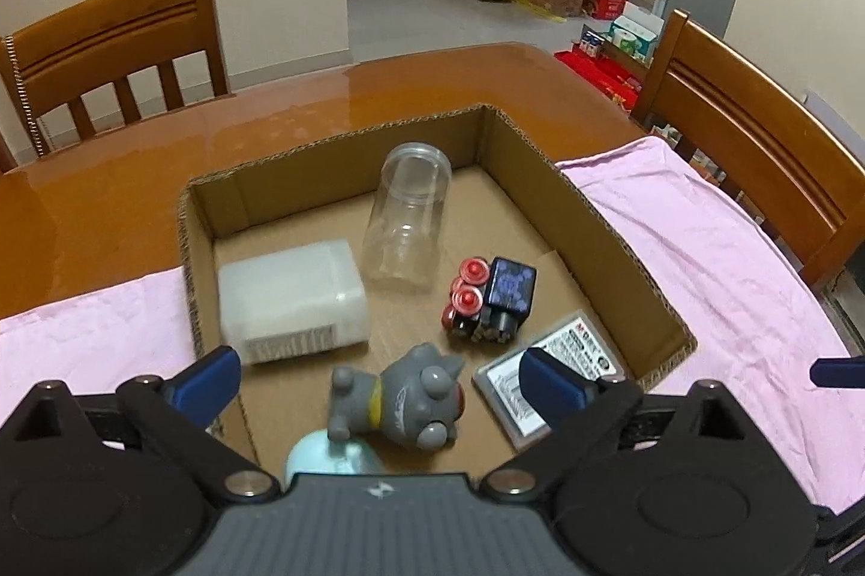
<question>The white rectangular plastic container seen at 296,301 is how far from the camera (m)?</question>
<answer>0.239</answer>
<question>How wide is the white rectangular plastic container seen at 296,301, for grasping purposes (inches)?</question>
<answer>3.2</answer>
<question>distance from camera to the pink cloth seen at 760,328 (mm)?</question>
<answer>275</answer>
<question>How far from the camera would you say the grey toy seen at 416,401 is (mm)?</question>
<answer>209</answer>
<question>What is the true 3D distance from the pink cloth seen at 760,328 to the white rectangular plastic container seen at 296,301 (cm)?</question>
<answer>37.6</answer>
